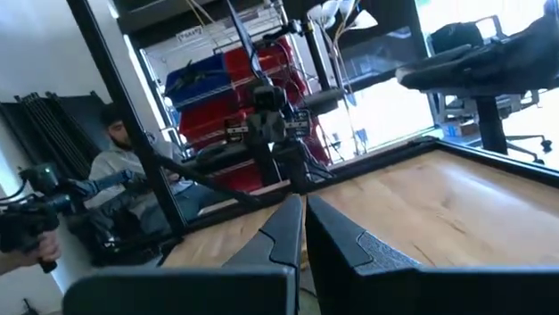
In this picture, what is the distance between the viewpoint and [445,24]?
7.524 ft

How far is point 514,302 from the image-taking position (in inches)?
1.39

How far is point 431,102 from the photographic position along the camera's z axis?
343.1 centimetres

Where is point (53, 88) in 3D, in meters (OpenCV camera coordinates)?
(-2.045, -0.620, 2.577)

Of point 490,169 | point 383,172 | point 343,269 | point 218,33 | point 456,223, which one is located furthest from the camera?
point 218,33

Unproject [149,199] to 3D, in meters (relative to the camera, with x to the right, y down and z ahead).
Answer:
(-0.744, 0.239, 1.642)

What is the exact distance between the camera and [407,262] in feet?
0.198

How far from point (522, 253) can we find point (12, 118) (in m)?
3.113

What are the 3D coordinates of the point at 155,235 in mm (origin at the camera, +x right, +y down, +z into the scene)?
(-353, 220, 816)

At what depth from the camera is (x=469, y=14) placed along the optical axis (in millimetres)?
2128

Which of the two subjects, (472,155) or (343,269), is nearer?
(343,269)

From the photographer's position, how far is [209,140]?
2.560 m

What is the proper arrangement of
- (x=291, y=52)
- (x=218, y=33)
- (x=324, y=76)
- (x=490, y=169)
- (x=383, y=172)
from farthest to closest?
(x=218, y=33)
(x=291, y=52)
(x=324, y=76)
(x=383, y=172)
(x=490, y=169)

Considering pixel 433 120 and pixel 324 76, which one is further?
pixel 433 120

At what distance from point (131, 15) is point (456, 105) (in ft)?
10.004

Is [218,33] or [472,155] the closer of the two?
[472,155]

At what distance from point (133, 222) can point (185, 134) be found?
3.537 feet

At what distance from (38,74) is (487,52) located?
3.246 m

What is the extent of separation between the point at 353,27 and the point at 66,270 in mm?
3206

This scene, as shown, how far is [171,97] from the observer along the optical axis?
2443 mm

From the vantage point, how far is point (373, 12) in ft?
8.197

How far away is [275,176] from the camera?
1.025 m

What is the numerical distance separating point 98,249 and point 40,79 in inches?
98.60
